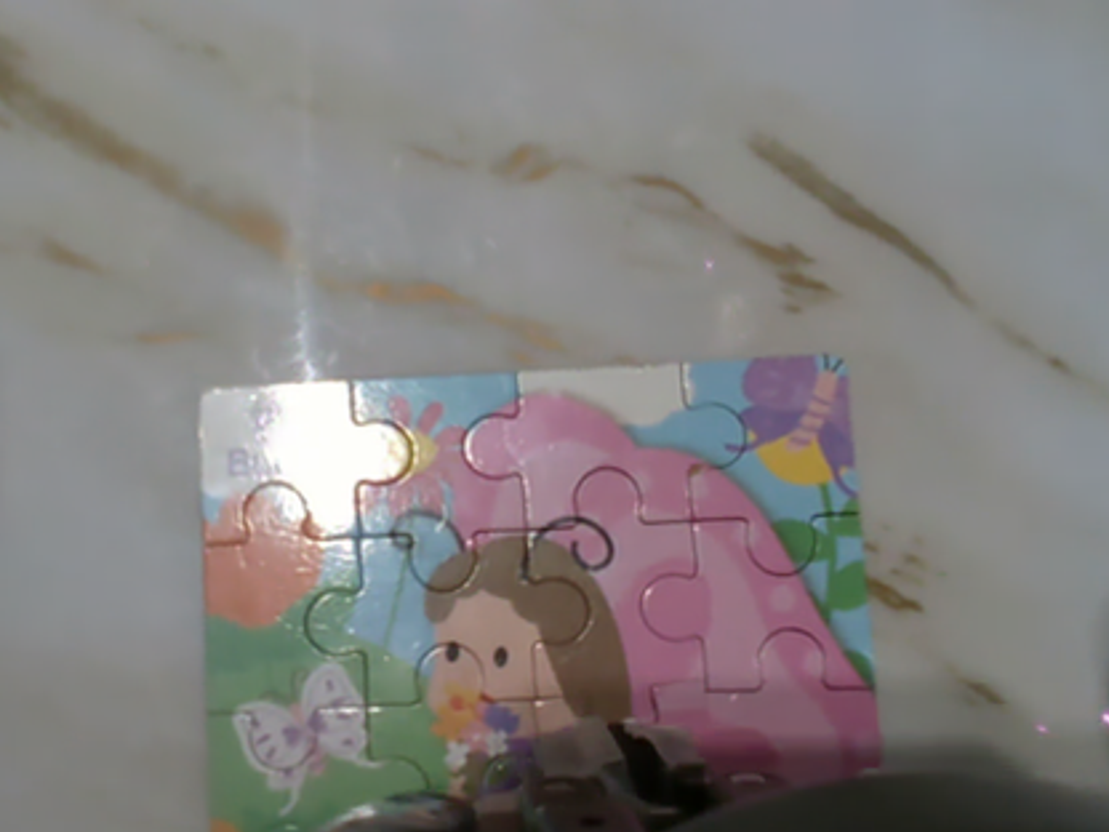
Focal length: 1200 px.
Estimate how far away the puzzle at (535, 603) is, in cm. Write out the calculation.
True span: about 12.0 cm
Edge pixels: (206, 630), (865, 577)
Apparent span = sqrt((865 - 206)^2 + (630 - 577)^2) = 661 px
Depth = focal length * true span / apparent span = 1200 * 12.0 / 661 = 21.8 cm
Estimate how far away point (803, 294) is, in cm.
22.6
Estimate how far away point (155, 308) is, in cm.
23.0
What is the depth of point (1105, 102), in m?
0.228
